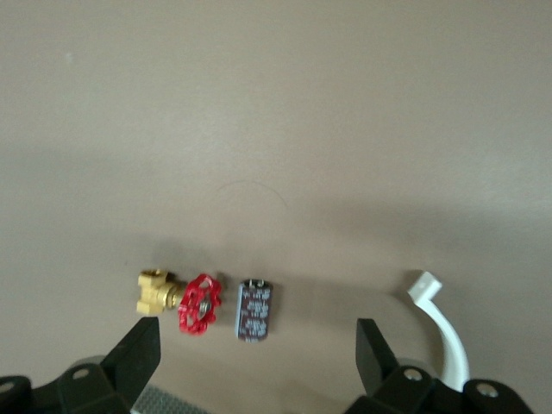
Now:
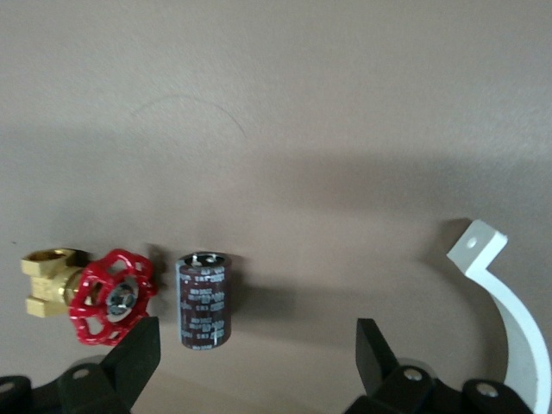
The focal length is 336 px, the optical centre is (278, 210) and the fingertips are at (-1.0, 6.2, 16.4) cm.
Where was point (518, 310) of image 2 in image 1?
[449, 330]
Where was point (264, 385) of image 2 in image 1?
[285, 372]
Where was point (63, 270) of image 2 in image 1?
[164, 284]
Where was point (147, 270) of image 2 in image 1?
[218, 288]
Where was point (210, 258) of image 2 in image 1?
[260, 283]
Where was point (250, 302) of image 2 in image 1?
[281, 314]
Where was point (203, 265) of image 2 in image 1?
[256, 287]
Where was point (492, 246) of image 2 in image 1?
[433, 287]
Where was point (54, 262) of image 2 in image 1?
[159, 278]
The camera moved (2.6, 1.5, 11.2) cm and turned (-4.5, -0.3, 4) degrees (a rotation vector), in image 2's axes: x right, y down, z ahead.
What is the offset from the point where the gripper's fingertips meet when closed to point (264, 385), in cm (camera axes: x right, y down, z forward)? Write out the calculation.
Match in image 1: (285, 372)
Lens distortion: small
With the camera's turn undone = (285, 372) rotated by (4.5, 0.3, -4) degrees = (297, 340)
Shift in y = 340 − 385 = -45 px
Pixels from centre = 340 − 210 = 130 px
Depth = (focal length × move down − pixels from centre × move ahead) ÷ shift = (336 × 1.5 − 130 × 11.2) ÷ (-45) = (504 − 1456) ÷ (-45) = -952 ÷ (-45) = 21.2 cm
Right of the camera = (x − centre x) × depth ÷ focal length = (264 − 278) × 21.2 ÷ 336 = -0.9 cm
Down from the camera = (y − centre y) × depth ÷ focal length = (385 − 210) × 21.2 ÷ 336 = 11.0 cm
From the fingertips = (right, down, depth) − fingertips = (-0.9, 11.0, 21.2) − (-1.0, 6.2, 16.4) = (0.1, 4.8, 4.8) cm
Between the fingers? no
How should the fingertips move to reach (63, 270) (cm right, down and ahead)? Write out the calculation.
Match in image 1: (164, 284)
Lens distortion: small
With the camera's turn undone = (164, 284) rotated by (4.5, 0.3, -4) degrees = (172, 264)
Shift in x = 172 − 63 = 109 px
Pixels from centre = 172 − 278 = -106 px
Depth = (focal length × move right − pixels from centre × move ahead) ÷ shift = (336 × 2.6 − (-106) × 11.2) ÷ 109 = (873.6 − (-1187.2)) ÷ 109 = 2060.8 ÷ 109 = 18.9 cm
Right of the camera ≈ -12.3 cm
Down from the camera ≈ 3.4 cm
From the fingertips = (right, down, depth) − fingertips = (-12.3, 3.4, 18.9) − (-1.0, 6.2, 16.4) = (-11.3, -2.8, 2.5) cm
Between the fingers? no
